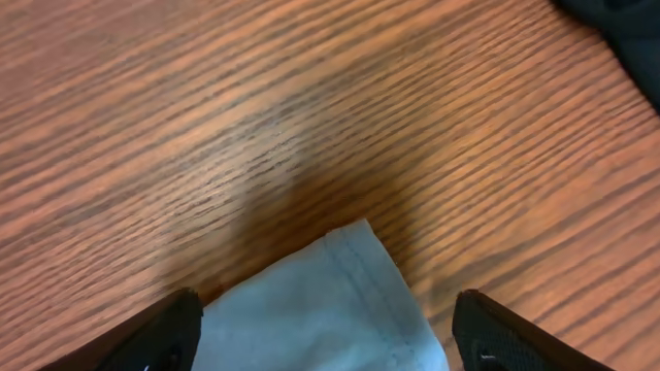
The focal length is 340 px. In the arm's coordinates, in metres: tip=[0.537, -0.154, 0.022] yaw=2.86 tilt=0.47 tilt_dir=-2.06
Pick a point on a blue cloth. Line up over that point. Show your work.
Blue cloth: pixel (324, 314)
Where the gripper would land: (320, 286)
Gap right in the picture ≈ 0.002 m
Gap up in the picture ≈ -0.010 m
Picture right, in the arm's axes = (cos(yaw), sin(yaw)) = (cos(2.86), sin(2.86)) = (-0.961, 0.278)
Picture up, in the arm's axes = (-sin(yaw), cos(yaw)) = (-0.278, -0.961)
Move = gap right × picture right + gap up × picture up = 0.002 × (-0.961, 0.278) + (-0.010) × (-0.278, -0.961) = (0.001, 0.010) m
New position = tip + move = (0.537, -0.154) + (0.001, 0.010) = (0.538, -0.144) m
Distance to move = √(0.001² + 0.010²) = 0.010 m
Lined up before moving (within 0.02 m)? 0.010 < 0.02, so yes
